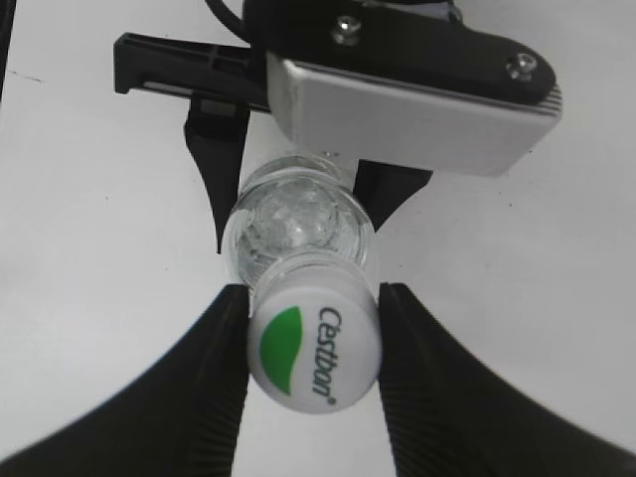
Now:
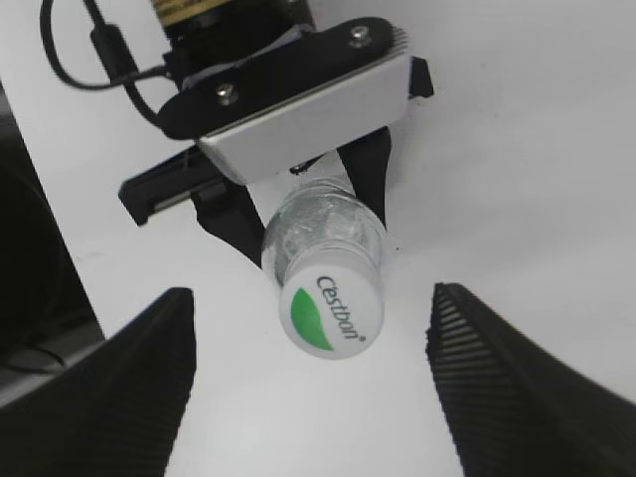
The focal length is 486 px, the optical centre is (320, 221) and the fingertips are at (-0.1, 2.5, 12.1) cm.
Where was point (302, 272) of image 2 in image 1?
[307, 289]
